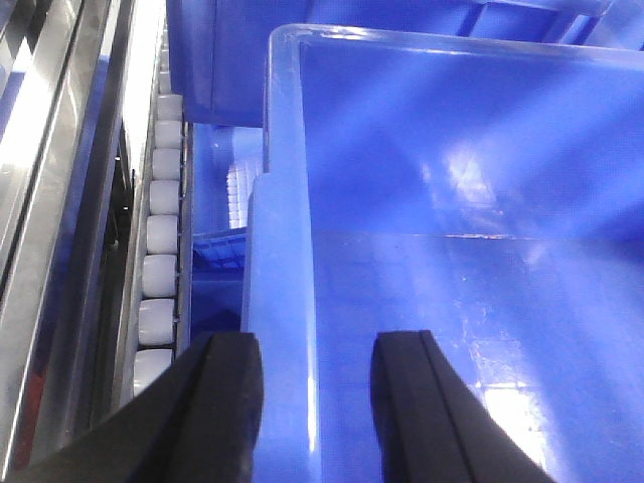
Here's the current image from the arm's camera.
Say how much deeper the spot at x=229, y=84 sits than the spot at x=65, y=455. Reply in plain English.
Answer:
About 37.6 centimetres further away.
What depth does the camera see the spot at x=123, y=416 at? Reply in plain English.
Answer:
Looks like 7.9 centimetres.
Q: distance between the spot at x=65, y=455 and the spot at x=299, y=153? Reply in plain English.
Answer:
Roughly 16.1 centimetres.
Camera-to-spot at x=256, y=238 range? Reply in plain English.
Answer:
Its depth is about 18.2 centimetres.
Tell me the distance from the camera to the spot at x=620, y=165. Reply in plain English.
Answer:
35.7 centimetres or so.
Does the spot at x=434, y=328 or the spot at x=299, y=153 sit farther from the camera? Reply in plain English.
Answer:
That's the spot at x=434, y=328.
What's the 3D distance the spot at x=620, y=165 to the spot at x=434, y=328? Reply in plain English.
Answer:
About 17.6 centimetres, straight-line.
